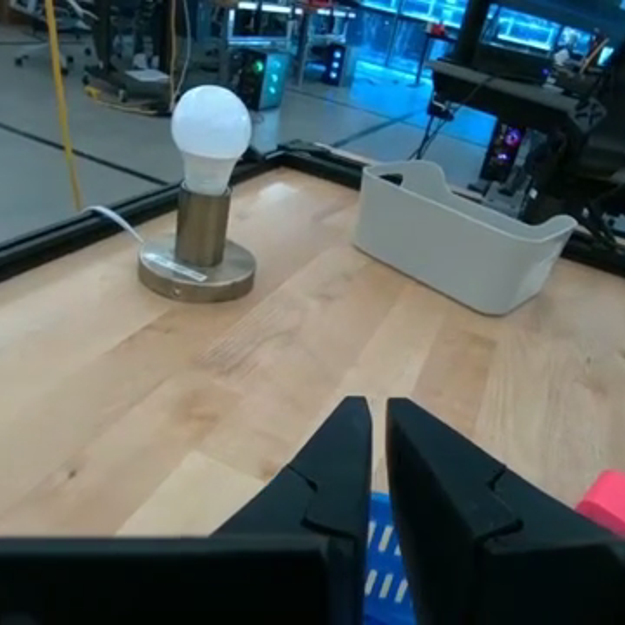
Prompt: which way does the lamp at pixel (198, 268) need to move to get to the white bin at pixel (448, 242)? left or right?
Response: right

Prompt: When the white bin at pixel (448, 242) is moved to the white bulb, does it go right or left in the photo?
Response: left

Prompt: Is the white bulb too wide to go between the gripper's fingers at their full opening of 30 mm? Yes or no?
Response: yes

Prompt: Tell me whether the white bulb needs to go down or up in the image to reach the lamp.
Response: down

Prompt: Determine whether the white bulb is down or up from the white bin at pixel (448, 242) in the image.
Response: up

